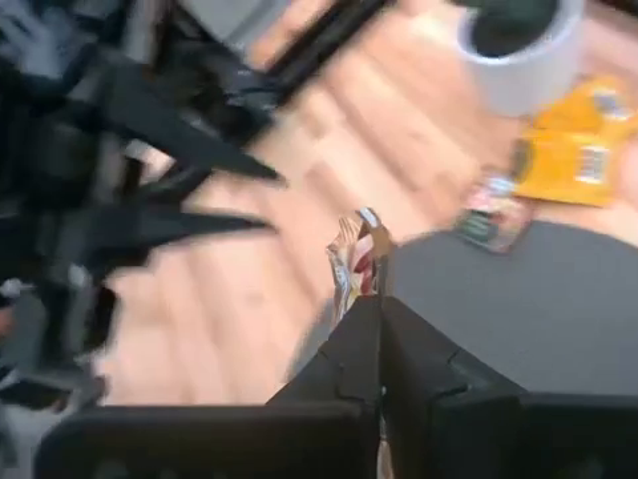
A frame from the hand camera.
### Between the darker packet located at x=491, y=212 and the point at x=386, y=317, how far is it? No need to be exact. Answer in a sentence.
Going straight from the point at x=386, y=317 to the darker packet located at x=491, y=212 covers 313 millimeters.

### Check whether the distance from the camera to the darker packet located at x=491, y=212 exceeds 900 millimeters.
No

### Estimate the true distance between the point at x=468, y=294 and the point at x=205, y=321. No need to be exact. Answer in a sentence.
Between the point at x=468, y=294 and the point at x=205, y=321, the distance is 311 millimeters.

